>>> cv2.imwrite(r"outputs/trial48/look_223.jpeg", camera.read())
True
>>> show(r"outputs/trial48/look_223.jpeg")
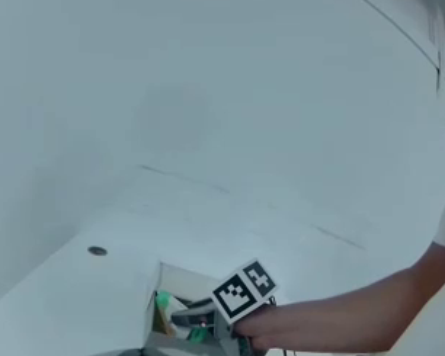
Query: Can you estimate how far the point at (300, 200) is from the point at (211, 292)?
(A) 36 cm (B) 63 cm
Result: B
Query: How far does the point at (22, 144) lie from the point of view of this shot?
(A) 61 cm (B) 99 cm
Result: A
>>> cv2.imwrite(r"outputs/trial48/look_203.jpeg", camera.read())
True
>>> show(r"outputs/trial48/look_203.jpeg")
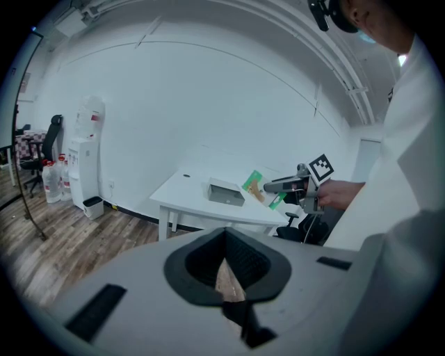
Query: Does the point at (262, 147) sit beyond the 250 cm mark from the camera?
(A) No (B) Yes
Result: A
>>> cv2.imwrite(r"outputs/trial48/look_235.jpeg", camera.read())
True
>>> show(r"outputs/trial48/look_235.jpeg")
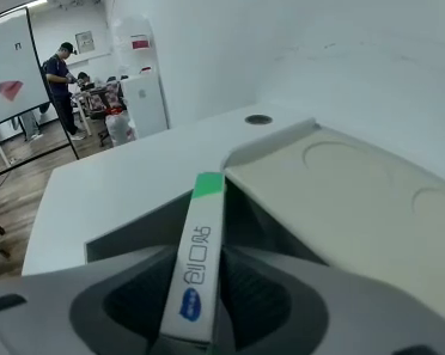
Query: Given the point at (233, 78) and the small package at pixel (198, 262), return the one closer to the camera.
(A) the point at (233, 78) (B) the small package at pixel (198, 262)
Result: B
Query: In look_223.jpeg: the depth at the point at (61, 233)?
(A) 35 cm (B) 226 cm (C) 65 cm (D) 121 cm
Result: C
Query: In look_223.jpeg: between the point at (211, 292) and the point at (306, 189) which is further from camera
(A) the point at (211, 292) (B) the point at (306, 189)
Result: B
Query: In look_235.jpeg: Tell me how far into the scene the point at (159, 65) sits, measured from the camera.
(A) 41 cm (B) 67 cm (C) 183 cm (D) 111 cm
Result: D
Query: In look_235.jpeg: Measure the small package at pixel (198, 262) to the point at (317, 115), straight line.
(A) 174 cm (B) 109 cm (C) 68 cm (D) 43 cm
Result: D
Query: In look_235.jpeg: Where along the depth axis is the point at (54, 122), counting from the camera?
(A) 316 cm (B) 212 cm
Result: A
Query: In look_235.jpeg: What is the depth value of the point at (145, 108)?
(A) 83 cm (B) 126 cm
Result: B
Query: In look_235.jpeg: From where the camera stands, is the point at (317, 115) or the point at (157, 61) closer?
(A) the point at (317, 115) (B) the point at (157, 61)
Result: A
